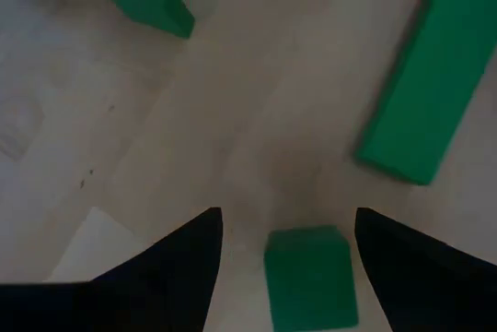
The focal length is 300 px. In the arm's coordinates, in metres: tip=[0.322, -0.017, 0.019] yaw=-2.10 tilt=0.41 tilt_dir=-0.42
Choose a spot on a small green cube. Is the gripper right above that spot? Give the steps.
Small green cube: at (308, 276)
Going straight down, the gripper lands at: (291, 215)
Gap right in the picture: about 0.004 m
Gap up in the picture: about -0.017 m
Picture right, in the arm's axes = (cos(yaw), sin(yaw)) = (cos(-2.10), sin(-2.10)) = (-0.505, -0.863)
Picture up, in the arm's axes = (-sin(yaw), cos(yaw)) = (0.863, -0.505)
Move = gap right * picture right + gap up * picture up = 0.004 * (-0.505, -0.863) + (-0.017) * (0.863, -0.505) = (-0.017, 0.005) m
Goal = tip + move = (0.322, -0.017) + (-0.017, 0.005) = (0.305, -0.012) m
Length of the move = sqrt((-0.017)^2 + 0.005^2) = 0.018 m
Lined up (within 0.02 m)? 0.018 < 0.02, so yes
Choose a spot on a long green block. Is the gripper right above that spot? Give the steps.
Long green block: at (433, 92)
Going straight down, the gripper lands at: (291, 215)
Gap right in the picture: about 0.054 m
Gap up in the picture: about 0.048 m
Picture right, in the arm's axes = (cos(yaw), sin(yaw)) = (cos(-2.10), sin(-2.10)) = (-0.505, -0.863)
Picture up, in the arm's axes = (-sin(yaw), cos(yaw)) = (0.863, -0.505)
Move = gap right * picture right + gap up * picture up = 0.054 * (-0.505, -0.863) + 0.048 * (0.863, -0.505) = (0.014, -0.071) m
Goal = tip + move = (0.322, -0.017) + (0.014, -0.071) = (0.336, -0.088) m
Length of the move = sqrt(0.014^2 + (-0.071)^2) = 0.072 m
Lined up (within 0.02 m)? 0.072 >= 0.02, so no
